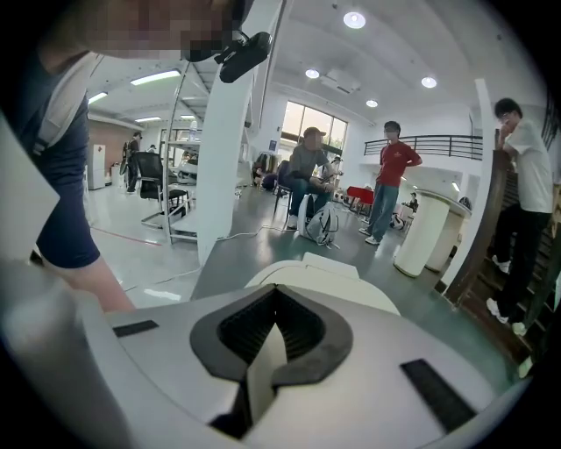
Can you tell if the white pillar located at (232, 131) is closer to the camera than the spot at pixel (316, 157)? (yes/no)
yes

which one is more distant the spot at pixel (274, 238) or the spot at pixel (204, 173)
It's the spot at pixel (274, 238).

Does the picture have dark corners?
Yes, the corners are dark, as often happens with a wide fisheye lens.

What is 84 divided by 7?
84 divided by 7 is 12.

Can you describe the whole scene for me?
This is a large, bright indoor room with white walls, ceiling lights and a railed upper level, seen over a grey-white device in the foreground. Someone in dark shorts is very close on the left, while a seated person in a cap and a standing person in a red top are further back. On the right, a person in a white top and black trousers is on a wooden staircase.

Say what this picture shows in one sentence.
A fisheye view over a pale device with a dark gripper-like opening shows several people standing and sitting in a bright indoor space.

